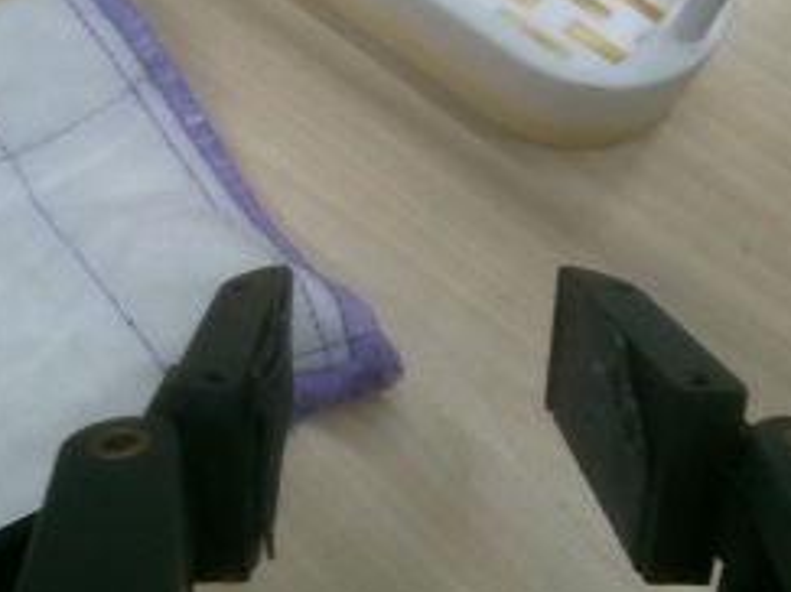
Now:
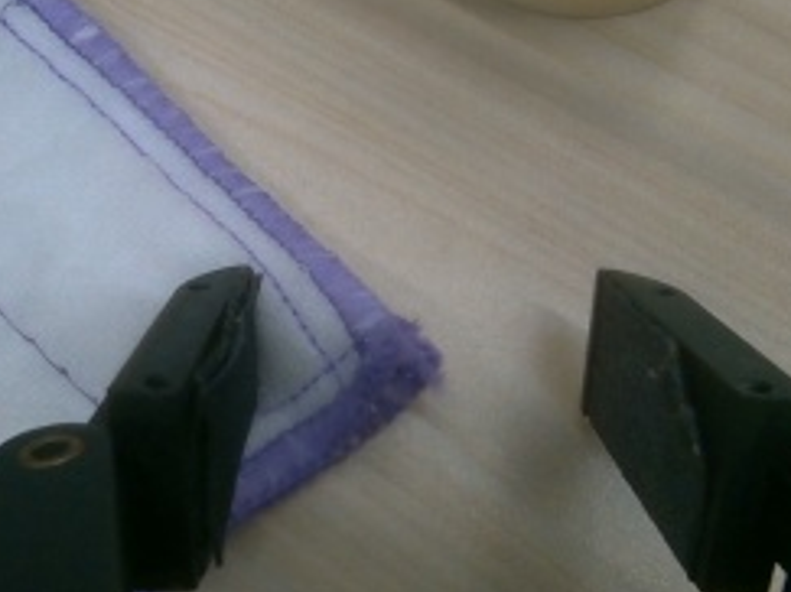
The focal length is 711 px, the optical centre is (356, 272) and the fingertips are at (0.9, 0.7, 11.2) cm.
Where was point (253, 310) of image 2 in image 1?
[290, 308]
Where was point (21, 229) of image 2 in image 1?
[127, 239]
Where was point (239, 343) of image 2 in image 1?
[285, 340]
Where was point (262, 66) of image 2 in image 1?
[316, 154]
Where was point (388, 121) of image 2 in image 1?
[402, 203]
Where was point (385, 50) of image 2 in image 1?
[408, 152]
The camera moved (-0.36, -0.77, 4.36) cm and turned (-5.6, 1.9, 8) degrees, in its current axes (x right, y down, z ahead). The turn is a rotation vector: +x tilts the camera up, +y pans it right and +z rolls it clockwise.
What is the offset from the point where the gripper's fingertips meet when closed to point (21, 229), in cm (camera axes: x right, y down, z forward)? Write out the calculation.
In image 1: (127, 239)
Lens distortion: small
With the camera's turn undone = (127, 239) rotated by (5.6, -1.9, -8) degrees = (92, 203)
Parallax in x = 92 − 21 = 71 px
Pixels from centre = 92 − 356 = -264 px
Depth = (focal length × move right − pixels from centre × move ahead) ÷ parallax = (711 × (-0.36) − (-264) × 4.36) ÷ 71 = (-255.96 − (-1151.04)) ÷ 71 = 895.08 ÷ 71 = 12.6 cm
Right of the camera = (x − centre x) × depth ÷ focal length = (21 − 356) × 12.6 ÷ 711 = -5.9 cm
Down from the camera = (y − centre y) × depth ÷ focal length = (229 − 272) × 12.6 ÷ 711 = -0.8 cm
Offset = (right, down, depth) − fingertips = (-5.9, -0.8, 12.6) − (0.9, 0.7, 11.2) = (-6.8, -1.5, 1.4) cm
Between the fingers? no
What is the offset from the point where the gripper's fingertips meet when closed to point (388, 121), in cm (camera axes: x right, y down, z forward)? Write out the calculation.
In image 1: (402, 203)
Lens distortion: small
With the camera's turn undone = (402, 203) rotated by (5.6, -1.9, -8) degrees = (364, 128)
Parallax in x = 364 − 388 = -24 px
Pixels from centre = 364 − 356 = 8 px
Depth = (focal length × move right − pixels from centre × move ahead) ÷ parallax = (711 × (-0.36) − 8 × 4.36) ÷ (-24) = (-255.96 − 34.88) ÷ (-24) = -290.84 ÷ (-24) = 12.1 cm
Right of the camera = (x − centre x) × depth ÷ focal length = (388 − 356) × 12.1 ÷ 711 = 0.5 cm
Down from the camera = (y − centre y) × depth ÷ focal length = (121 − 272) × 12.1 ÷ 711 = -2.6 cm
Offset = (right, down, depth) − fingertips = (0.5, -2.6, 12.1) − (0.9, 0.7, 11.2) = (-0.4, -3.3, 0.9) cm
Between the fingers? no
